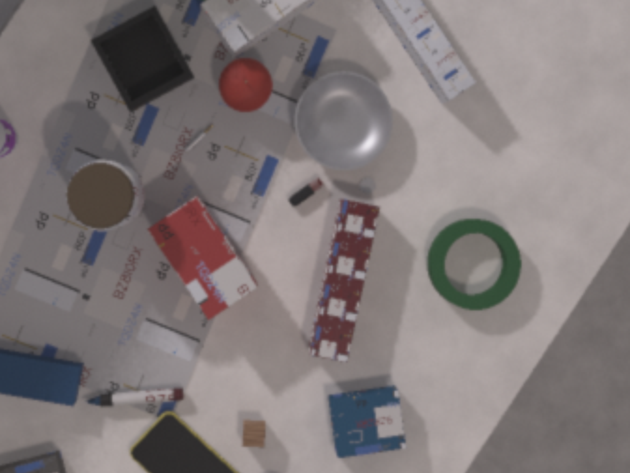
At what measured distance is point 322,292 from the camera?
3.890ft

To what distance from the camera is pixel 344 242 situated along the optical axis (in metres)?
1.172

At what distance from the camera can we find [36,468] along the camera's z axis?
3.825ft

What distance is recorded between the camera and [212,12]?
43.73 inches

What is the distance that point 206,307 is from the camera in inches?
44.56

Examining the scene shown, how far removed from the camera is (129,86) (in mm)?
1176
